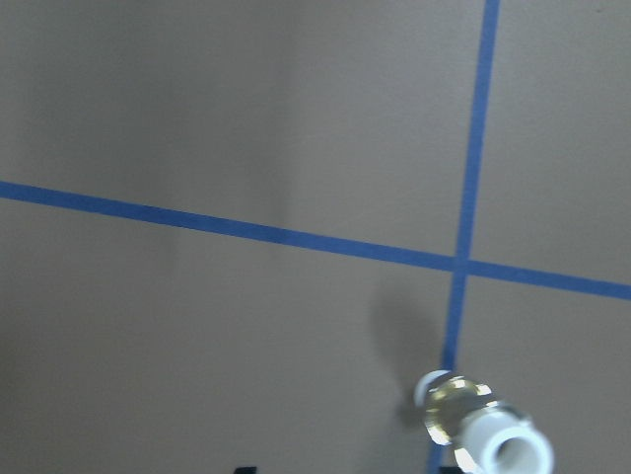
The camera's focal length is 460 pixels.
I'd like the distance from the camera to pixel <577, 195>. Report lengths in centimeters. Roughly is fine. 31 cm
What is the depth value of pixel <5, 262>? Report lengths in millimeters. 283 mm
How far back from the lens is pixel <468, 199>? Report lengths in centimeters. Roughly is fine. 30 cm
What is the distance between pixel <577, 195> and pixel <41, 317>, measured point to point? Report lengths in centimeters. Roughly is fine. 35 cm
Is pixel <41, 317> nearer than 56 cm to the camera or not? yep
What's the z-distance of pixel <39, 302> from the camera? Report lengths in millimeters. 284 mm
